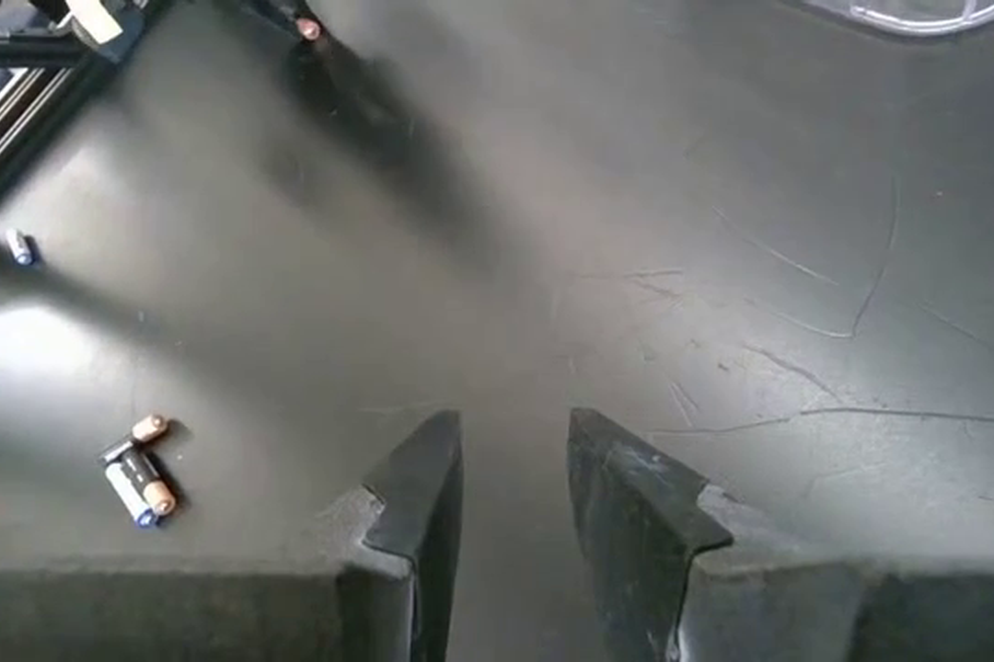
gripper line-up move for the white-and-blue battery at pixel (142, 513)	15.8 cm left, 12.2 cm down
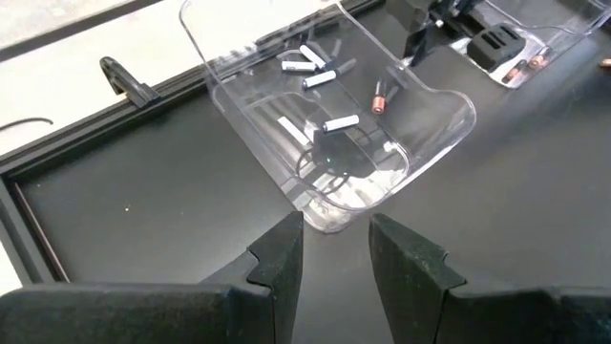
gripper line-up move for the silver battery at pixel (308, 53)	1.0 cm left, 6.7 cm up
